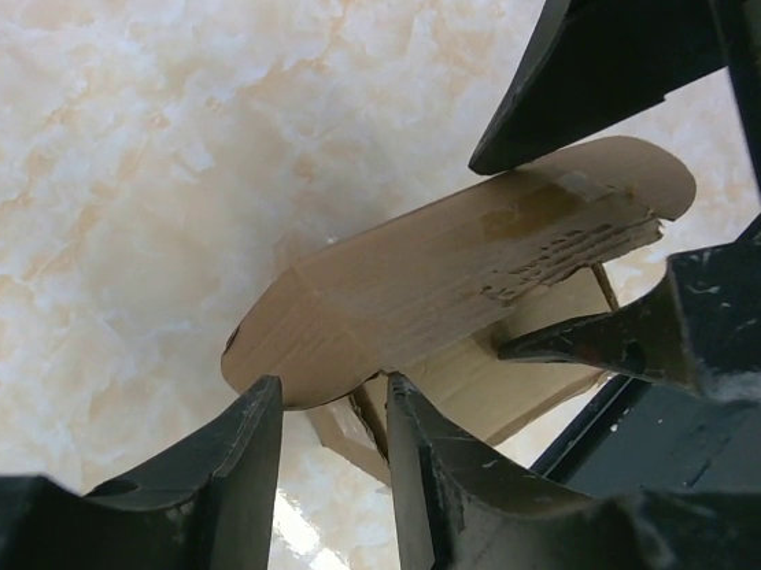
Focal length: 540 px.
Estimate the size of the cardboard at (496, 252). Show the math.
Real span ≈ 17.3 cm
Endpoints: (223, 369), (688, 172)
Apparent span = √((688 - 223)² + (369 - 172)²) = 505 px
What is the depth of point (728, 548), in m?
0.031
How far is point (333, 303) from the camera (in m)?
0.156
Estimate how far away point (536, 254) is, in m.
0.162
